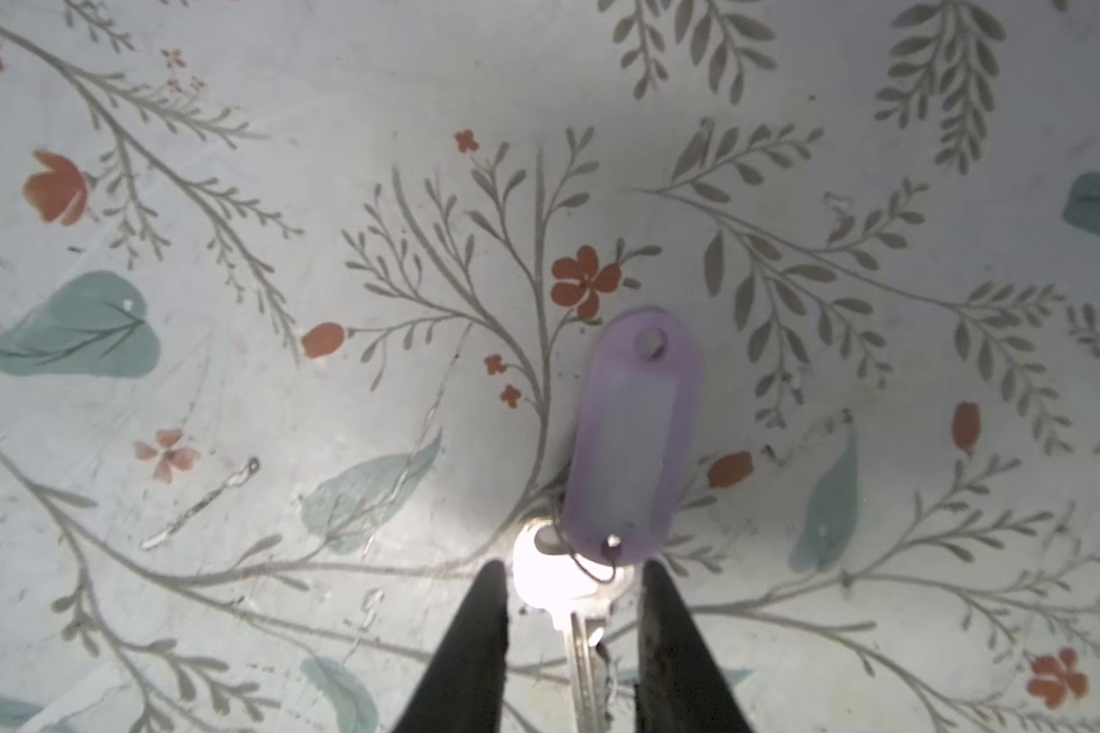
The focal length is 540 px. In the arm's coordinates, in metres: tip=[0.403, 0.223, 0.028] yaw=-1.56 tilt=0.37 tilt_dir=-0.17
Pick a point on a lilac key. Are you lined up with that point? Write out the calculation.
Lilac key: pixel (643, 370)
Spot straight below the gripper: (578, 552)
Error right in the image ≈ 0.012 m
Error up in the image ≈ 0.035 m
Image right, in the arm's axes = (cos(yaw), sin(yaw)) = (cos(-1.56), sin(-1.56)) = (0.011, -1.000)
Image up, in the arm's axes = (-sin(yaw), cos(yaw)) = (1.000, 0.011)
Move = error right × image right + error up × image up = 0.012 × (0.011, -1.000) + 0.035 × (1.000, 0.011) = (0.035, -0.012) m
Goal = tip + move = (0.403, 0.223) + (0.035, -0.012) = (0.438, 0.211) m
Length of the move = √(0.035² + (-0.012)²) = 0.037 m
Lined up (within 0.02 m)? 0.037 ≥ 0.02, so no
